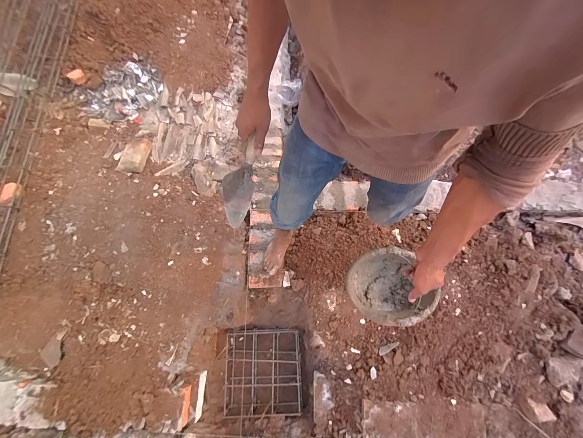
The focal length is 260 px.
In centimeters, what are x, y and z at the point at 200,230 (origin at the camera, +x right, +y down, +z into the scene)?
(-41.7, 5.3, 118.5)

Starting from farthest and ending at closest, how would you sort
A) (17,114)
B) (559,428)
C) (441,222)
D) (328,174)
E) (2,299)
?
(17,114), (2,299), (559,428), (328,174), (441,222)

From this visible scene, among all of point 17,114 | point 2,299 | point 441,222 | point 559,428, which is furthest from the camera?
point 17,114

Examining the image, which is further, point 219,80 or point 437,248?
point 219,80

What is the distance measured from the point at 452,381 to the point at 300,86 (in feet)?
5.10

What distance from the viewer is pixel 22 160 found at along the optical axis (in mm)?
1228

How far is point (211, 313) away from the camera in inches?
43.43

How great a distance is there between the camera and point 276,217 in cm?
84.4

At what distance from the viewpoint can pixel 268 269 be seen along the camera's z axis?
1220 millimetres

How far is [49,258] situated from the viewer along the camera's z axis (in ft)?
3.64

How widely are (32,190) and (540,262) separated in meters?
2.25

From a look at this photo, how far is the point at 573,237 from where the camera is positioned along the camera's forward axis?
1233 mm

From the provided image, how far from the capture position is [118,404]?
1.04 meters

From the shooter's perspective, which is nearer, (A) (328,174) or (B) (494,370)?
(A) (328,174)

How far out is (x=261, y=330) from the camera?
137.9 centimetres

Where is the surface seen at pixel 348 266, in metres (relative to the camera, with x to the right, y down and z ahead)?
(0.261, 0.218, 1.187)

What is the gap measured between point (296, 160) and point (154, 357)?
103.4cm

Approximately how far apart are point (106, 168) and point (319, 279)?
3.792ft

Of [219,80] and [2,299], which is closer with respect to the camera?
[2,299]

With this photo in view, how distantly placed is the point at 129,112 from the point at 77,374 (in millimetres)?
1268

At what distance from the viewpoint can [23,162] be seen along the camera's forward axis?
1.22 metres

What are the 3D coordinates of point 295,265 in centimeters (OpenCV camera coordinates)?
(1.8, 22.0, 123.7)

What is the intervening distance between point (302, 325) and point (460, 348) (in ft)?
2.13
